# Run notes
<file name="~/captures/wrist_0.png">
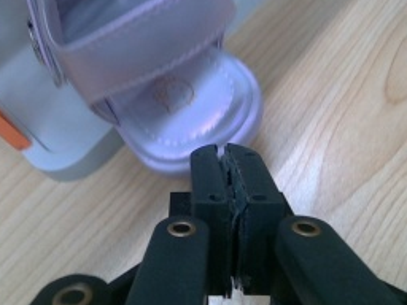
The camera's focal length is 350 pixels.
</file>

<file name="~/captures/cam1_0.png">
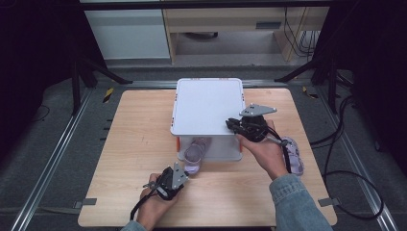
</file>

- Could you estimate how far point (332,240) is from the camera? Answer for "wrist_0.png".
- 66 mm
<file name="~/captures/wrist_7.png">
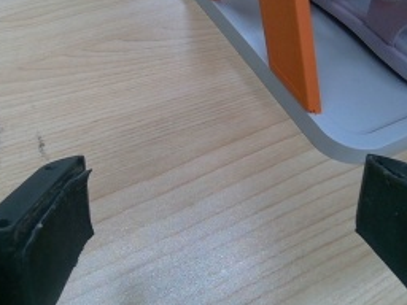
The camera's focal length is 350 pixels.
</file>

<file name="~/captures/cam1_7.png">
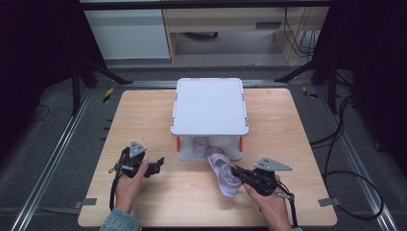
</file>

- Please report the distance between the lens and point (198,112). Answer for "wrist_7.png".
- 189 mm
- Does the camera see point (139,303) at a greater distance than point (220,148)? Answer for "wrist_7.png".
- Nope
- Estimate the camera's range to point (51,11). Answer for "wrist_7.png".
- 233 mm
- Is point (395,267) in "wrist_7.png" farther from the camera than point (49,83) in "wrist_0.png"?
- Nope
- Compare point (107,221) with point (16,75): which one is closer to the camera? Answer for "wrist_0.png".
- Point (107,221)
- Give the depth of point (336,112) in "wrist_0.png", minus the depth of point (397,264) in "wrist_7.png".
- 59 mm
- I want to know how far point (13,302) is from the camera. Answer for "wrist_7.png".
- 63 mm
